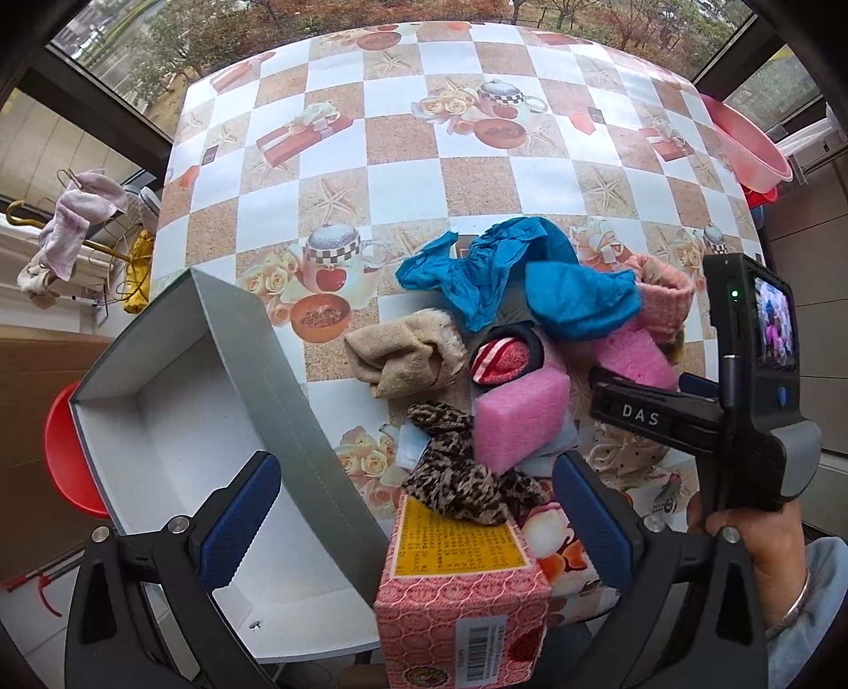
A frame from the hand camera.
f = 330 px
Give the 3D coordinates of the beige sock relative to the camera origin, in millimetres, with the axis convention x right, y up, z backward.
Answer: (-5, 4, -202)
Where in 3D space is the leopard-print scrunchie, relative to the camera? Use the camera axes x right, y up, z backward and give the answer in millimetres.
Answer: (22, -58, -173)
